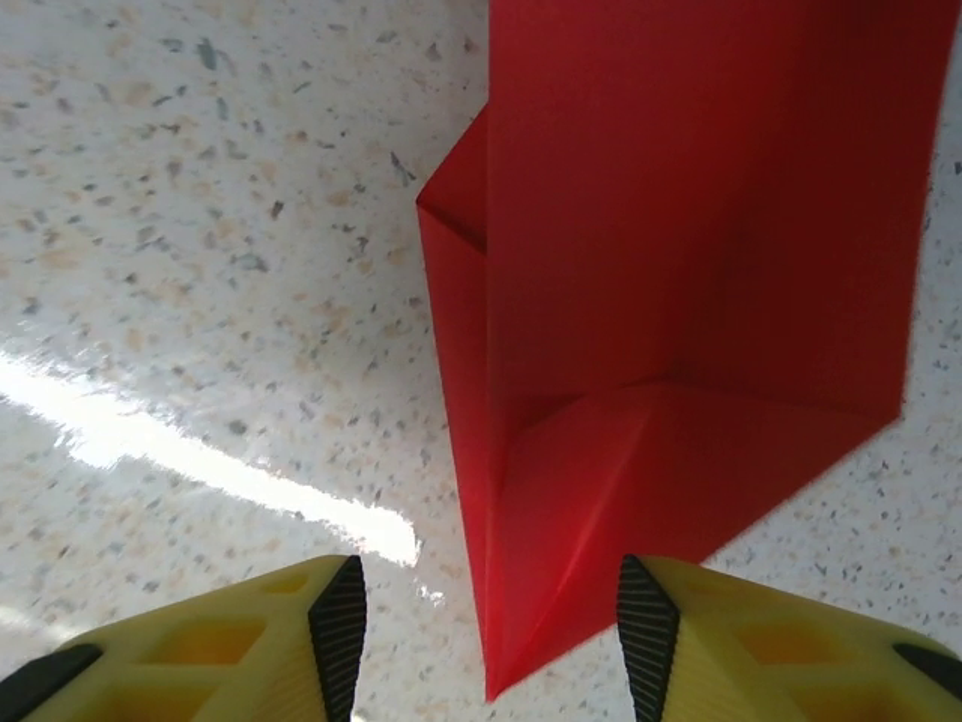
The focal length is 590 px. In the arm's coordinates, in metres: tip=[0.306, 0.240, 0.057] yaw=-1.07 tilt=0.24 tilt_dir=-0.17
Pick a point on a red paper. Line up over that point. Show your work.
Red paper: pixel (672, 218)
Going straight down, the gripper lands at: (460, 463)
Gap right in the picture ≈ 0.041 m
Gap up in the picture ≈ 0.055 m
Picture right, in the arm's axes = (cos(yaw), sin(yaw)) = (cos(-1.07), sin(-1.07)) = (0.480, -0.877)
Picture up, in the arm's axes = (-sin(yaw), cos(yaw)) = (0.877, 0.480)
Move = gap right × picture right + gap up × picture up = 0.041 × (0.480, -0.877) + 0.055 × (0.877, 0.480) = (0.068, -0.010) m
Goal = tip + move = (0.306, 0.240) + (0.068, -0.010) = (0.374, 0.230) m
Length of the move = √(0.068² + (-0.010)²) = 0.069 m
Lined up before moving (within 0.02 m)? 0.069 ≥ 0.02, so no
